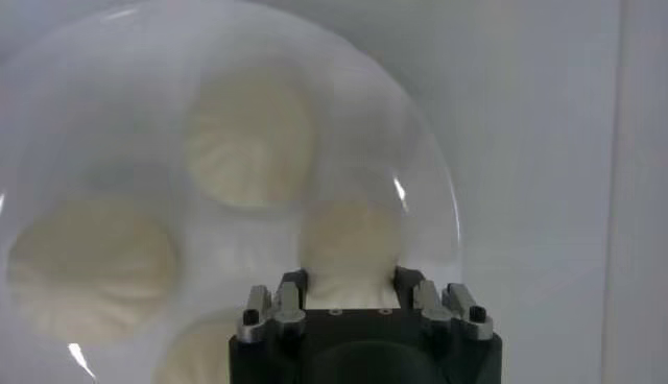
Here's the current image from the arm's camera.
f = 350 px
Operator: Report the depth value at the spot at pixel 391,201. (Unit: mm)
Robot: Maybe 246 millimetres.
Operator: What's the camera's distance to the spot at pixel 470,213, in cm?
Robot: Somewhere near 27.8 centimetres.
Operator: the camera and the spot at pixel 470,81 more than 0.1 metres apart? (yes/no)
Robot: yes
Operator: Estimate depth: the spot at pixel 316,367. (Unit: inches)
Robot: Roughly 5.0 inches.
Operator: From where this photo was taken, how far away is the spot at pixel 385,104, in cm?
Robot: Close to 22.8 centimetres.
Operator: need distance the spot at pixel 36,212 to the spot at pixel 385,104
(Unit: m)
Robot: It comes to 0.216 metres.
